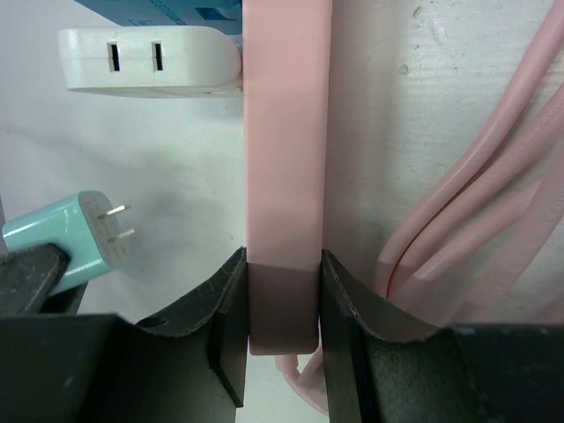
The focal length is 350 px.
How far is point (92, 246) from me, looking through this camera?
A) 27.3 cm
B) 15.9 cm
B
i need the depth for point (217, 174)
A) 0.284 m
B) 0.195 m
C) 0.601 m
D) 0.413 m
B
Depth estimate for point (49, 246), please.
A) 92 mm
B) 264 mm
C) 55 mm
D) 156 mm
D
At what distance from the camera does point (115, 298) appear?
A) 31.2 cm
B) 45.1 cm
A
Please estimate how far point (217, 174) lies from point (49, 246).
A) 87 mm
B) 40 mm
A
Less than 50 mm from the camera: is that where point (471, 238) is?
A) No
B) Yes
A
